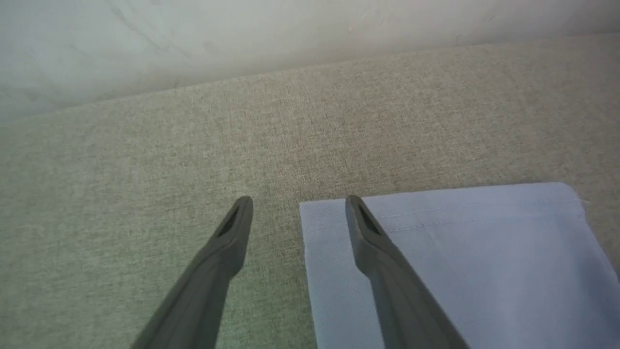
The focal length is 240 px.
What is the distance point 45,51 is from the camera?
214 millimetres

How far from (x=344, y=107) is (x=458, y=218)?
0.302 ft

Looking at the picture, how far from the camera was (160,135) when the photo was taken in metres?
0.148

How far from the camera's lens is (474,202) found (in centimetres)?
12.9

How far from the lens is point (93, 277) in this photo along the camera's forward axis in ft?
0.383

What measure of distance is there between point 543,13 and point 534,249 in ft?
0.946

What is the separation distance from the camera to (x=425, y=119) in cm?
15.2

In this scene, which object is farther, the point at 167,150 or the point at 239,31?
the point at 239,31

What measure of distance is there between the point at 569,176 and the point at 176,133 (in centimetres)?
24.3

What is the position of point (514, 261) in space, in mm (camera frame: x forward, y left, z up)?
(117, -105, -48)

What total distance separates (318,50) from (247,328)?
26.3 centimetres

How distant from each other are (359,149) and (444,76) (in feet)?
0.306

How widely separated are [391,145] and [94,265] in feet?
0.575

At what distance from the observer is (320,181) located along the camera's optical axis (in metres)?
0.135

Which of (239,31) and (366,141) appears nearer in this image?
(366,141)

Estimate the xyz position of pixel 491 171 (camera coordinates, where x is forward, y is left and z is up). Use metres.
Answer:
(0.138, -0.108, -0.002)

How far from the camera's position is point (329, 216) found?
0.413 ft

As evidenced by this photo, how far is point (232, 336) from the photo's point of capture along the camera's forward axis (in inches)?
4.26

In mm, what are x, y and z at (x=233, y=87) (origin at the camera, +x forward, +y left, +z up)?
(166, 52, 56)

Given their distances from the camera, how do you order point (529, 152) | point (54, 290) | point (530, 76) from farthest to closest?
point (530, 76)
point (529, 152)
point (54, 290)

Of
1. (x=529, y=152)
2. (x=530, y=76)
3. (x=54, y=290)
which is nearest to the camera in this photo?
(x=54, y=290)

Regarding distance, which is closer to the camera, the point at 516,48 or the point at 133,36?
the point at 516,48

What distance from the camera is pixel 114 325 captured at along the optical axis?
0.109 meters
